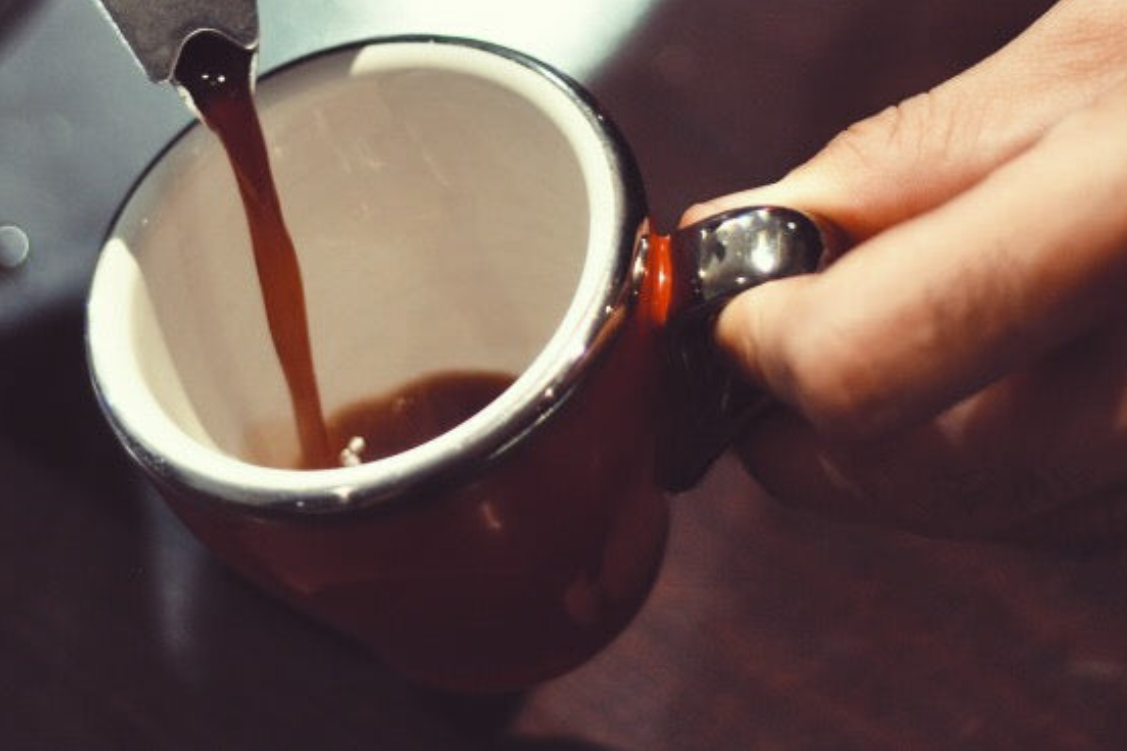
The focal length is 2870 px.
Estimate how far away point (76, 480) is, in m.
0.437
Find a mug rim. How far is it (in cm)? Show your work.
Position in the image: (437, 452)
Endpoints: (127, 452), (646, 223)
Size in the image = sqrt((646 - 127)^2 + (452 - 223)^2) = 567 px
Physical size: about 6.9 cm
Depth = focal length * physical size / size in the image = 2870 * 6.9 / 567 = 34.9 cm
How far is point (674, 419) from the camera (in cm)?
37.5
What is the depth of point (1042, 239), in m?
0.337
